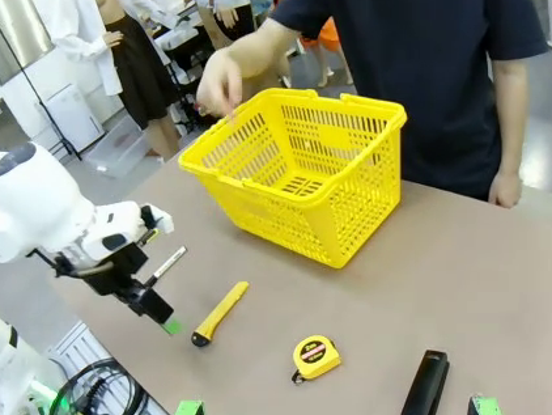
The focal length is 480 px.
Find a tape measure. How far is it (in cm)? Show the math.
Location: (314, 355)
Endpoints: (296, 365), (334, 346)
Size in pixels = sqrt((334 - 296)**2 + (365 - 346)**2) = 42 px
Real size ~ 6.0 cm
Depth = focal length * real size / size in pixels = 480 * 6.0 / 42 = 68.6 cm
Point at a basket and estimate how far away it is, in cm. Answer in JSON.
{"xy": [302, 170], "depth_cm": 99.4}
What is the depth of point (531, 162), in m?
2.204
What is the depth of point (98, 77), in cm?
377.5
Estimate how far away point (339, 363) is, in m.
0.661
